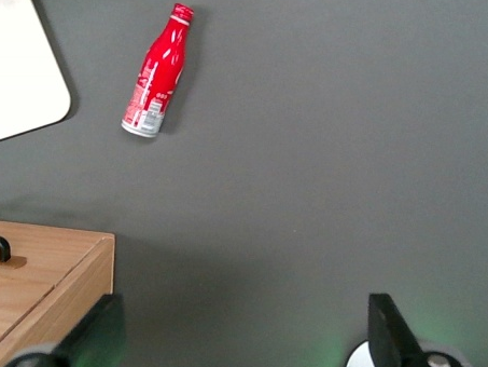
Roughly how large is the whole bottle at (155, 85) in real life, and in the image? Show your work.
Real size ~ 18.8 cm
Endpoints: (137, 133), (186, 5)
Size in pixels = sqrt((186 - 137)**2 + (133 - 5)**2) = 137 px
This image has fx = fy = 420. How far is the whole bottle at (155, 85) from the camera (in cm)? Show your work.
Depth = focal length * real size / size in pixels = 420 * 18.8 / 137 = 57.6 cm
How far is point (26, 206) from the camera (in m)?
0.64
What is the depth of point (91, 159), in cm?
62.6
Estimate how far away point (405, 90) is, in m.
0.62
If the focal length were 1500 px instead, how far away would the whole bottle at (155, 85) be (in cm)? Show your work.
Depth = focal length * real size / size in pixels = 1500 * 18.8 / 137 = 205.8 cm
